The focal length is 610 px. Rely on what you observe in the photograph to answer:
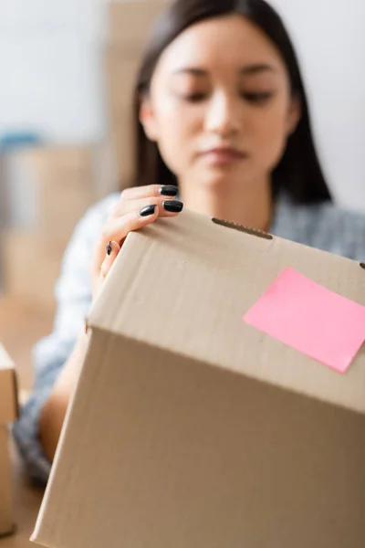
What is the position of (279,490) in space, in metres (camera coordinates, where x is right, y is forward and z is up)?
(0.07, 0.46, -0.16)

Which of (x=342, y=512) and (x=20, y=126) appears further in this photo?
(x=20, y=126)

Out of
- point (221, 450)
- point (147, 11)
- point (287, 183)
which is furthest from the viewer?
point (147, 11)

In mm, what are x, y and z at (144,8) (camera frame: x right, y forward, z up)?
(-120, 1945, 842)

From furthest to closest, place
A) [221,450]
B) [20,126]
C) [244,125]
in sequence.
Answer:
1. [20,126]
2. [244,125]
3. [221,450]

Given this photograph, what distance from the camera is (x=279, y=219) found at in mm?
1123

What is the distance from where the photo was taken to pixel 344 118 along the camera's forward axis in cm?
136

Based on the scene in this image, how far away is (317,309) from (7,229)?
77.2 inches

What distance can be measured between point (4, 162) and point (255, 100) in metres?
1.49

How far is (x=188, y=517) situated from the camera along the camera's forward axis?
47cm

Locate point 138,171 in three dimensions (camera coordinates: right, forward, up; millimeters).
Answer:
(-88, 1220, 204)

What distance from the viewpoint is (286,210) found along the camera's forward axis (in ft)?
3.73

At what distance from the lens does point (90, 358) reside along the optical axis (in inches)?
17.4

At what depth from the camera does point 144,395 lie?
1.46ft

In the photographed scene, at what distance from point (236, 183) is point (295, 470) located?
24.2 inches

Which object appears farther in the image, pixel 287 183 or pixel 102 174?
pixel 102 174

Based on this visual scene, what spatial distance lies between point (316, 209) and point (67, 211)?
49.2 inches

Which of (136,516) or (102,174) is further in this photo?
(102,174)

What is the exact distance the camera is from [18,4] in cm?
217

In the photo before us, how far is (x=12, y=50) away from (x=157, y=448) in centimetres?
208

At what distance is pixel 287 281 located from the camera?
0.51m

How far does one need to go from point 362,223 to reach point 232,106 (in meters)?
0.37

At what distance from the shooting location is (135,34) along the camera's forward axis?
196 centimetres
